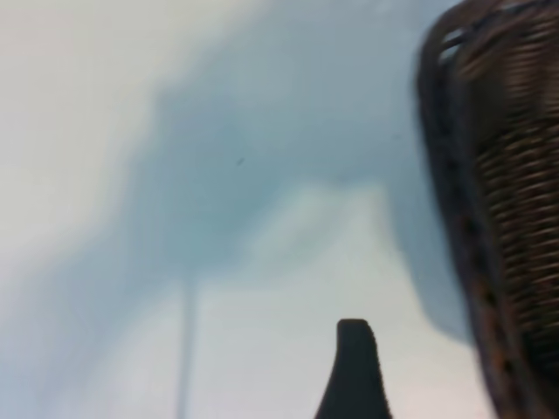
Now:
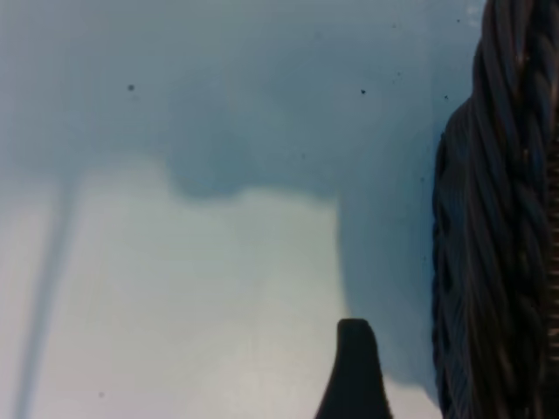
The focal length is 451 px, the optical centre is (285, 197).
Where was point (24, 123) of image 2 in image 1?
[161, 190]
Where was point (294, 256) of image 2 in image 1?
[355, 253]
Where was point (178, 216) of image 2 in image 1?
[265, 236]
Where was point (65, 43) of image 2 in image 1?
[179, 134]
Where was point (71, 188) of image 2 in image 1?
[193, 227]
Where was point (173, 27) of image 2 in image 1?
[243, 108]
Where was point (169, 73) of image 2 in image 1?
[244, 138]
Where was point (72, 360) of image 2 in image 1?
[208, 352]
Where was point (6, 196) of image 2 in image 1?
[155, 240]
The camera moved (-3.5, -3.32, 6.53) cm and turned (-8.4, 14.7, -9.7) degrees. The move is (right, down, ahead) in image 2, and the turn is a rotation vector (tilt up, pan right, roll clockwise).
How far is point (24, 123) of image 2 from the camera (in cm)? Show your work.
In image 1: (161, 190)
Lens distortion: small
Corrected for the turn = (161, 190) rotated by (8.4, -14.7, 9.7) degrees = (30, 84)
Disparity in y = 84 - 123 = -39 px
Pixels from centre = 84 - 197 = -113 px
Depth = (focal length · move down - pixels from centre · move ahead) / disparity = (451 · (-3.32) - (-113) · 6.53) / (-39) = (-1497.32 - (-737.89)) / (-39) = -759.43 / (-39) = 19.5 cm
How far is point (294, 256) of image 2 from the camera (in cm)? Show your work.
In image 1: (355, 253)
Lens distortion: small
Corrected for the turn = (355, 253) rotated by (8.4, -14.7, 9.7) degrees = (234, 188)
Disparity in y = 188 - 256 = -68 px
Pixels from centre = 188 - 197 = -9 px
Depth = (focal length · move down - pixels from centre · move ahead) / disparity = (451 · (-3.32) - (-9) · 6.53) / (-68) = (-1497.32 - (-58.77)) / (-68) = -1438.55 / (-68) = 21.2 cm
